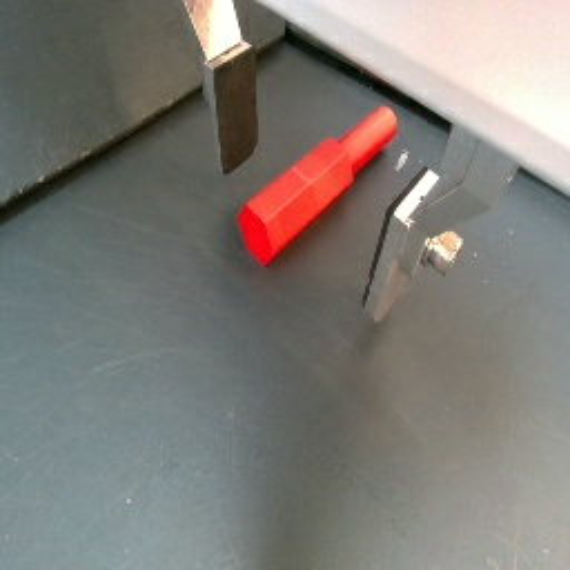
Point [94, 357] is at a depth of 13cm.
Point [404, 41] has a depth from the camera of 7cm.
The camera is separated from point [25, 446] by 11cm.
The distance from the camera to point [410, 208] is 11cm.
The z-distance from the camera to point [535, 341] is 14cm.
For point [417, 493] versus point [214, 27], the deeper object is point [214, 27].
